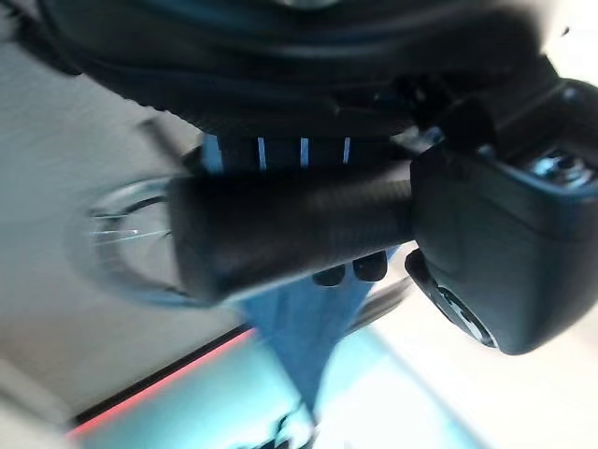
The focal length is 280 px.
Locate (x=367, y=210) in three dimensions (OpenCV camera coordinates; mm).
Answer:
(16, -6, 82)

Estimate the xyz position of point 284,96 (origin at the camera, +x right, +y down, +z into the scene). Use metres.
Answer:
(-0.005, -0.028, 0.058)

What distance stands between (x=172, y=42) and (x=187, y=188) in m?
0.027

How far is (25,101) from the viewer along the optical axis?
58.9cm

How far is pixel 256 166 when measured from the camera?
92mm

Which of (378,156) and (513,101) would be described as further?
(378,156)

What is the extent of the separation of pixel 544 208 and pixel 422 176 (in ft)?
0.093

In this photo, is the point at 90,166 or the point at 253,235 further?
the point at 90,166

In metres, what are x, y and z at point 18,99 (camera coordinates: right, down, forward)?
(-0.605, -0.273, 0.580)

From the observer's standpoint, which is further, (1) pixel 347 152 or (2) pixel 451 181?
(1) pixel 347 152

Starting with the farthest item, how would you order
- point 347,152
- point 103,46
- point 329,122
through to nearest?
point 347,152, point 329,122, point 103,46

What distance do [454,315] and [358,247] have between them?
1.46 inches

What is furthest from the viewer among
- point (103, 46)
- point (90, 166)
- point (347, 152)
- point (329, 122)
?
point (90, 166)

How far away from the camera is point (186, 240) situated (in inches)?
2.51

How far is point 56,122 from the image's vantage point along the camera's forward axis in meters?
0.642

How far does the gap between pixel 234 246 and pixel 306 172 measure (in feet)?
0.113

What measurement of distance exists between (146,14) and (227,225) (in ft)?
0.127

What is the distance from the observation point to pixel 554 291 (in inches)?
2.15

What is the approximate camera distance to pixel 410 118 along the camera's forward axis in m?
0.063

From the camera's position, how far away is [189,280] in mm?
70

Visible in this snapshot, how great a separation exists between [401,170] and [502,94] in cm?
3.7

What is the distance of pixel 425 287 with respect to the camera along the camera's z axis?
0.317 ft

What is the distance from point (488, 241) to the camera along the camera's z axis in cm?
6.1
